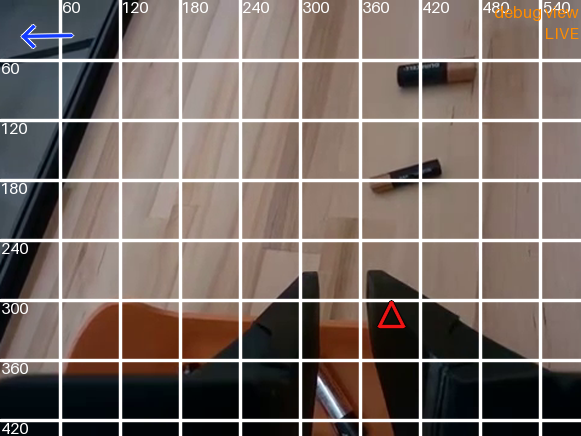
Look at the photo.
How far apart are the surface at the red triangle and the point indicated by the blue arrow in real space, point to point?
3439 mm.

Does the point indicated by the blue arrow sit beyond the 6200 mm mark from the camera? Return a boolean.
False

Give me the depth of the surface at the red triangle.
81 mm.

